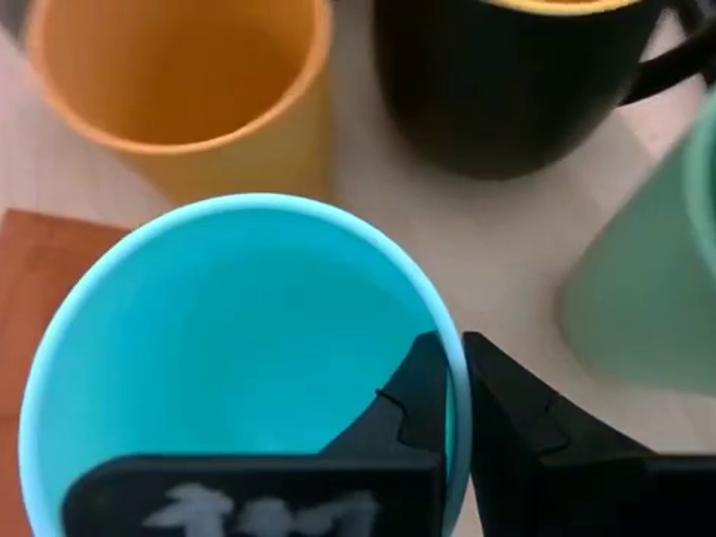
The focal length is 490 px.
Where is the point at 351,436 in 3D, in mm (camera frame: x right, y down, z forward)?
(-1, 21, 61)

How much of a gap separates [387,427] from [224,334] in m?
0.088

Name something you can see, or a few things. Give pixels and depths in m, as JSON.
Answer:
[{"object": "cyan mug", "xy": [223, 358], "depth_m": 0.143}]

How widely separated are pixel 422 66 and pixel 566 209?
0.111 meters

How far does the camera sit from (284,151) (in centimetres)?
14.5

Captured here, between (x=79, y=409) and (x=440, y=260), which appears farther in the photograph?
(x=440, y=260)

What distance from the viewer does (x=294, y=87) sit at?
13.1 centimetres

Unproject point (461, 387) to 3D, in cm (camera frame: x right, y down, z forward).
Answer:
(1.9, 2.1, 8.5)

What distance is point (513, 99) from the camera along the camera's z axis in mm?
153

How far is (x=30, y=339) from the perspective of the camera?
0.251 m

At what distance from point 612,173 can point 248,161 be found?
0.615ft

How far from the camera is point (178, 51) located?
0.171 m

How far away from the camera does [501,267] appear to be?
22.1cm

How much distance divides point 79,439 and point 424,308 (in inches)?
3.05

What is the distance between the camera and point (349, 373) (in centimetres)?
14.9

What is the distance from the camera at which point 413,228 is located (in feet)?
0.753

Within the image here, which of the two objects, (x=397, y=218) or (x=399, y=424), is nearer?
(x=399, y=424)

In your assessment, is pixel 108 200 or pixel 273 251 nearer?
pixel 273 251
